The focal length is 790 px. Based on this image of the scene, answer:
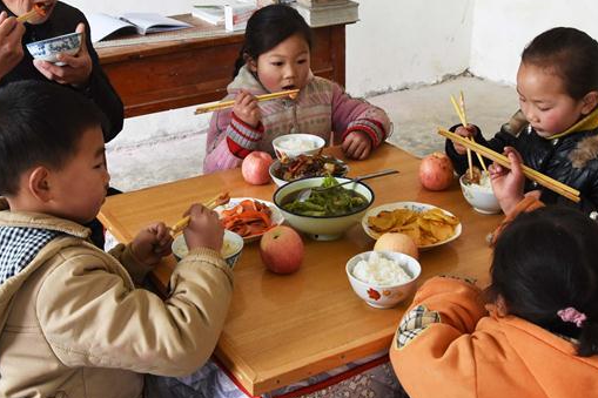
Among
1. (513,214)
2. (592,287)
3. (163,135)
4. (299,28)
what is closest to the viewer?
(592,287)

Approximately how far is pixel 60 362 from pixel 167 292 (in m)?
0.25

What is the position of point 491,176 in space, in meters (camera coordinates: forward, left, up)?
(1.65, -0.40, 0.05)

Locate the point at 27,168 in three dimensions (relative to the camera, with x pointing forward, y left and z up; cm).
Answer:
(125, 43, 5)

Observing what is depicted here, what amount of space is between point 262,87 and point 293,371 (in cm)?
114

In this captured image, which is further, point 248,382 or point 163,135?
point 163,135

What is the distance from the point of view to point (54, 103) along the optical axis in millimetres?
1263

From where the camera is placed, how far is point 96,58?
2.22m

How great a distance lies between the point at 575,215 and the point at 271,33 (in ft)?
3.80

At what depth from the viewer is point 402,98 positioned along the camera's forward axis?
495 cm

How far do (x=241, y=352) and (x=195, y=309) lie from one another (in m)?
0.10

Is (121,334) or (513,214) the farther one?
(513,214)

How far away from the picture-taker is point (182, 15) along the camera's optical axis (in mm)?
3277

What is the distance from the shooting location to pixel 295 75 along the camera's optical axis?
7.06ft

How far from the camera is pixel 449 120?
451cm

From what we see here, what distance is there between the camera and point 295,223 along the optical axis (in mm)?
1604

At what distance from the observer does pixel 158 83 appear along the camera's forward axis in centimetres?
282

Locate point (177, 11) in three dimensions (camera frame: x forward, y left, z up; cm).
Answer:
(415, 64, 99)

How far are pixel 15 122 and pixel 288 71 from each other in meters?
1.02

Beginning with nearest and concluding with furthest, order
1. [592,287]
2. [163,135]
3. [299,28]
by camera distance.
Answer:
1. [592,287]
2. [299,28]
3. [163,135]

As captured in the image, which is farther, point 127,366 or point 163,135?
point 163,135

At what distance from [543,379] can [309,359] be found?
13.6 inches

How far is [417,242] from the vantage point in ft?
5.06
